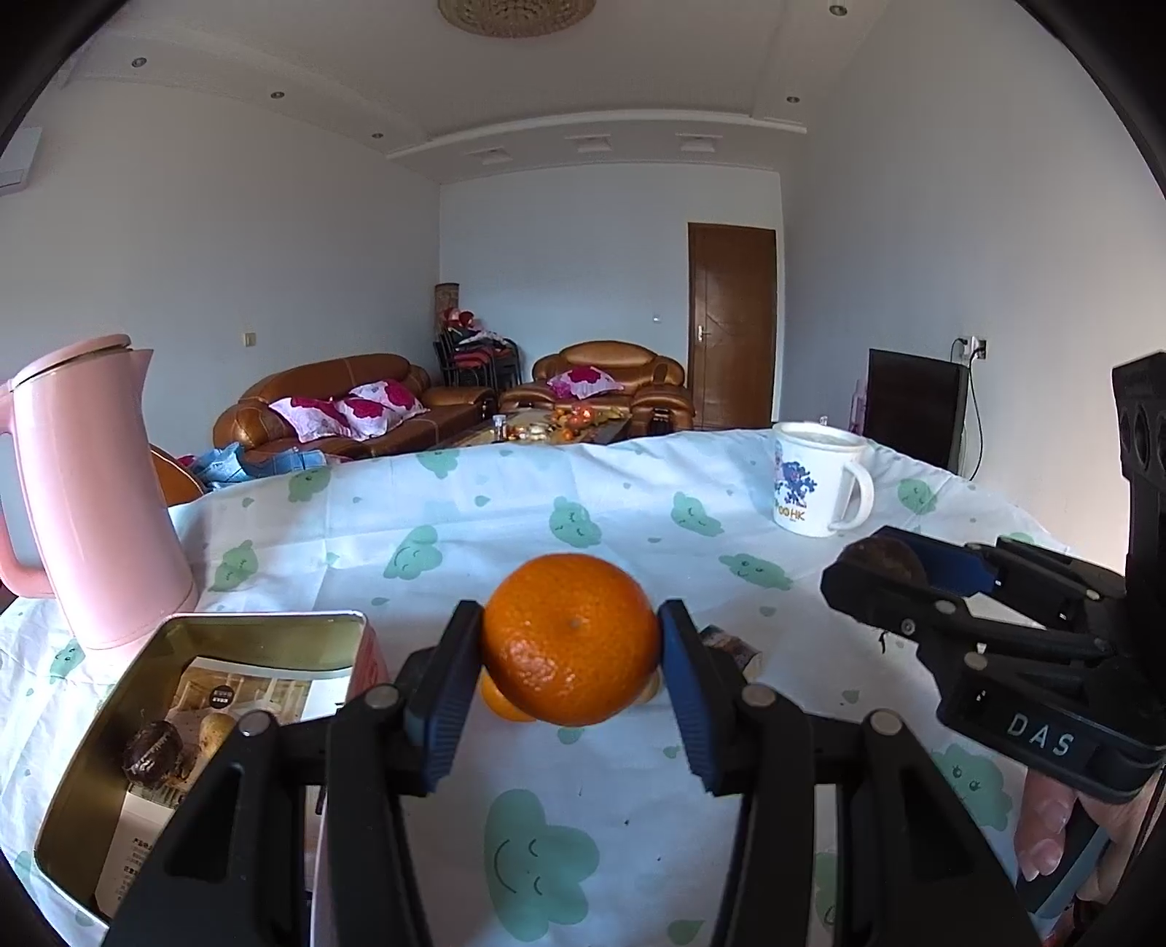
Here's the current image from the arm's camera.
the big orange at (568, 626) broader than 1 inch
yes
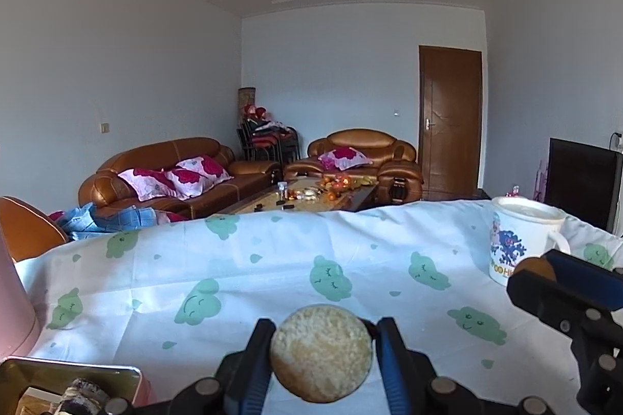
the pale round fruit at (321, 346) broader than 0.5 inches
yes
